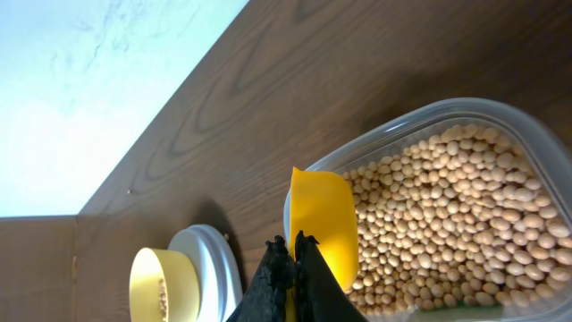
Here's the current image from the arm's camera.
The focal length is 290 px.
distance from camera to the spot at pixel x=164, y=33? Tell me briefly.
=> Roughly 0.420 m from the viewpoint.
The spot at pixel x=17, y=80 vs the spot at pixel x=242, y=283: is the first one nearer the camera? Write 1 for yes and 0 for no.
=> 0
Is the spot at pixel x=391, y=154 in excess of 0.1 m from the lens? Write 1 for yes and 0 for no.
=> 1
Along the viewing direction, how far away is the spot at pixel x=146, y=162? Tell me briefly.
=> I'd estimate 0.601 m.
